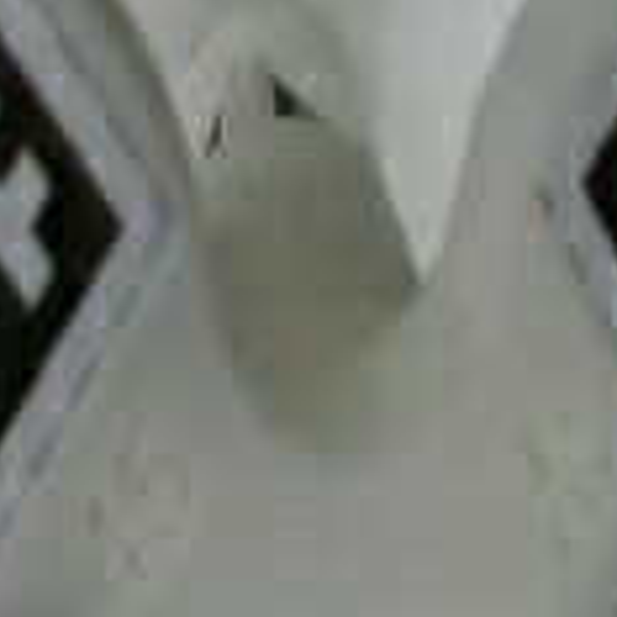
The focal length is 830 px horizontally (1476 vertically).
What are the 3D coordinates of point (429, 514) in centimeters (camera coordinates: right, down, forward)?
(1.0, 1.0, 7.0)

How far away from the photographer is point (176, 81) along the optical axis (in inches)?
6.87

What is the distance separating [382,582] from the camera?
2.80 inches

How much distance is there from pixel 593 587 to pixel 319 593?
2.4 centimetres

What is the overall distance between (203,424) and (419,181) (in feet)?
0.413

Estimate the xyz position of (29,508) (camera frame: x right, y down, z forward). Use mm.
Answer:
(-21, 9, 64)

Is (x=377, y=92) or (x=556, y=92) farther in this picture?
(x=377, y=92)

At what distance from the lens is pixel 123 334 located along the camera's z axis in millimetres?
62

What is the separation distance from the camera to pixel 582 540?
0.237 feet

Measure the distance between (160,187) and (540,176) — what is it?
0.029 metres

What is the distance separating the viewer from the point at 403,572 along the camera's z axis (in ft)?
0.234

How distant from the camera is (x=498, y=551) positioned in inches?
2.83

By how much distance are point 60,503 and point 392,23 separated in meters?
0.126

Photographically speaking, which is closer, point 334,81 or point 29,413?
point 29,413

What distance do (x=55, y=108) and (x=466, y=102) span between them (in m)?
0.137

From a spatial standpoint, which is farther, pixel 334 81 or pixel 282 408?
pixel 334 81

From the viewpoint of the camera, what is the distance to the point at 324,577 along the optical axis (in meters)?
0.070

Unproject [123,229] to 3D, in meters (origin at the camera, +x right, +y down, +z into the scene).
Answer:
(-0.013, -0.003, 0.060)

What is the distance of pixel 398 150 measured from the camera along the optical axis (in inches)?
7.19

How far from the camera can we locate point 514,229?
6.5cm

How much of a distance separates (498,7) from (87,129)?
0.136 metres
